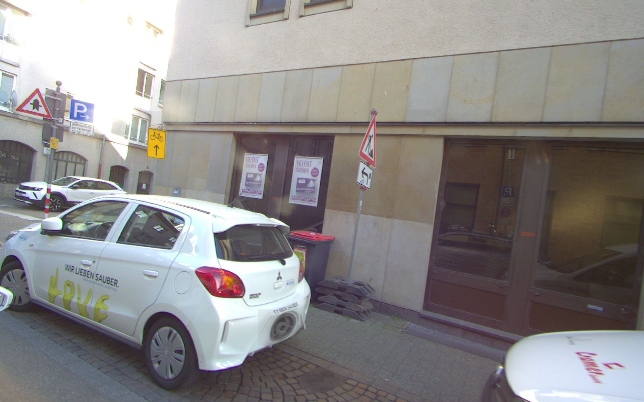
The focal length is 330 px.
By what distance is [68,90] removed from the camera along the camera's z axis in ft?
53.2

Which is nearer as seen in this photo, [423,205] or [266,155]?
[423,205]

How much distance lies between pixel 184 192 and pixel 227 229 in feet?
17.4

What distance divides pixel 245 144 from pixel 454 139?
4216mm

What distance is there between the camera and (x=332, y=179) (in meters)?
5.73

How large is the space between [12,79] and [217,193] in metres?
16.0

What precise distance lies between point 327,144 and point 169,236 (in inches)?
132

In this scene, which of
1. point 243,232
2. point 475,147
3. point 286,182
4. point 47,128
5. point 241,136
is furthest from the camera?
point 47,128

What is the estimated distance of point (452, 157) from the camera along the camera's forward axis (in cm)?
497

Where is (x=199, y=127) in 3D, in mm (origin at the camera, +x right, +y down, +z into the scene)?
(-2776, -1771, 7381)

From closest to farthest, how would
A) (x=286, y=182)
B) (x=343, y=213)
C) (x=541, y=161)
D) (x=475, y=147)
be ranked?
(x=541, y=161) < (x=475, y=147) < (x=343, y=213) < (x=286, y=182)

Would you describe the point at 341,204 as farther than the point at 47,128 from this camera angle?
No

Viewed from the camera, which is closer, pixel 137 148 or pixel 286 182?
pixel 286 182

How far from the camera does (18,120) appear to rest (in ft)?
47.9

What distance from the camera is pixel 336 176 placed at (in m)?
5.72

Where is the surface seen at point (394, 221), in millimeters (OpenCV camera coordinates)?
(1118, 175, 5185)

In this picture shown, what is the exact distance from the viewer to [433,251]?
4.97 metres

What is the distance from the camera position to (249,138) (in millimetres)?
6881

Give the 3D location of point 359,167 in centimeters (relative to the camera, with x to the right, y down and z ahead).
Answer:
(56, -64, 518)

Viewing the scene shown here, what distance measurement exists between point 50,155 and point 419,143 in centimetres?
1764

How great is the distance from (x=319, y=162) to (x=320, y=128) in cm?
59

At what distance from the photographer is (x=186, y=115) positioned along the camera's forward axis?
765 centimetres

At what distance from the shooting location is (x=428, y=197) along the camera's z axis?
4.97 meters
